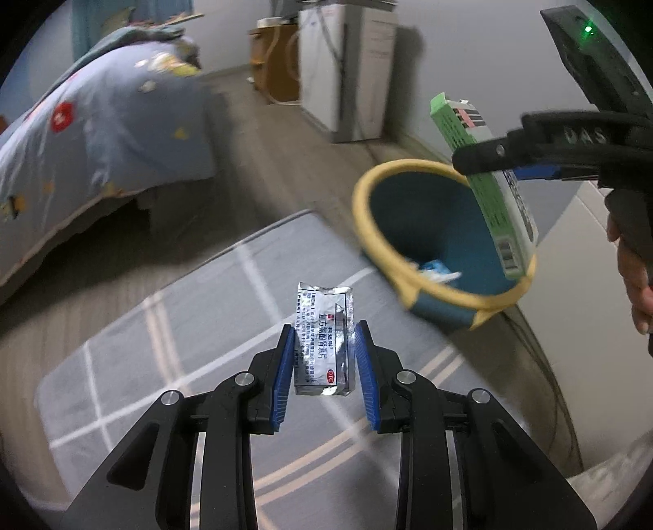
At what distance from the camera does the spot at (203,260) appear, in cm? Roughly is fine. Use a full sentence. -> The z-distance from the camera to the spot at (203,260) is 56 centimeters.
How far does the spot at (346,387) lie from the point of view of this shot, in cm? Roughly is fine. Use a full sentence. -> In this image, the depth of the spot at (346,387) is roughly 11 centimeters.
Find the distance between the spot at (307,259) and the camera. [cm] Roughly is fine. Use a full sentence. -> From the lens, the spot at (307,259) is about 27 centimeters away.
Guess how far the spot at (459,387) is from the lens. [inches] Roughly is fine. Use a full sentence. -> The spot at (459,387) appears at a camera distance of 8 inches.
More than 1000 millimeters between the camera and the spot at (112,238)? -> no
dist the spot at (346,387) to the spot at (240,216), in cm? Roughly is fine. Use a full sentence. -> The segment joining the spot at (346,387) and the spot at (240,216) has a length of 62 centimeters.
